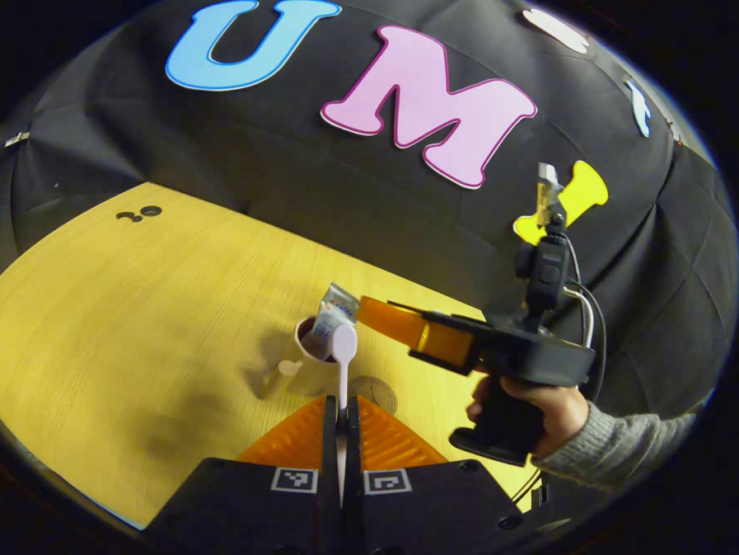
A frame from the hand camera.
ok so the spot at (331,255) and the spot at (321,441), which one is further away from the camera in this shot The spot at (331,255), by depth.
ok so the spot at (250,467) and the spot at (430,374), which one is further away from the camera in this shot The spot at (430,374), by depth.
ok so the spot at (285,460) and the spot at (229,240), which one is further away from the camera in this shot The spot at (229,240), by depth.
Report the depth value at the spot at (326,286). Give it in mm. It's roughly 538 mm from the lens.
